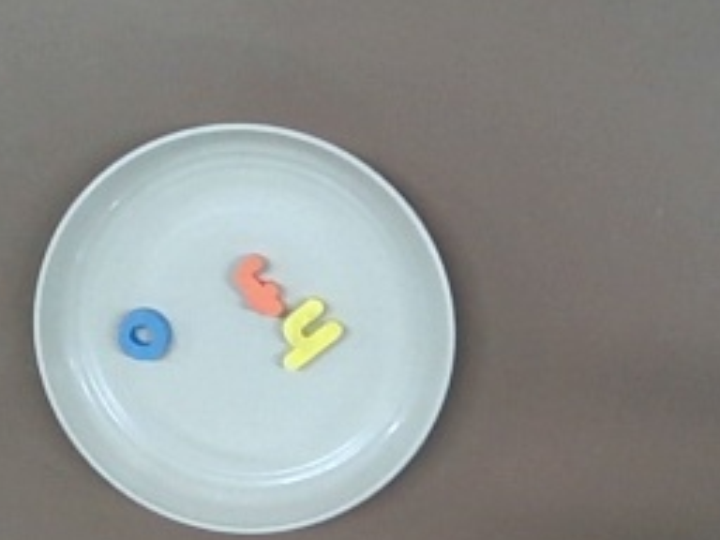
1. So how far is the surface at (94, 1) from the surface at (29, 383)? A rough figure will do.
19 cm
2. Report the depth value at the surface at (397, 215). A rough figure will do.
50 cm
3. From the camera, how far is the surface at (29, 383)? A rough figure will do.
55 cm
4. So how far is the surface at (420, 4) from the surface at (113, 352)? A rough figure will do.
22 cm
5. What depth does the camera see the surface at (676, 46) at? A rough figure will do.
51 cm
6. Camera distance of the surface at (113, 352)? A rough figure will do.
54 cm
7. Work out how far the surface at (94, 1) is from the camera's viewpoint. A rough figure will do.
51 cm
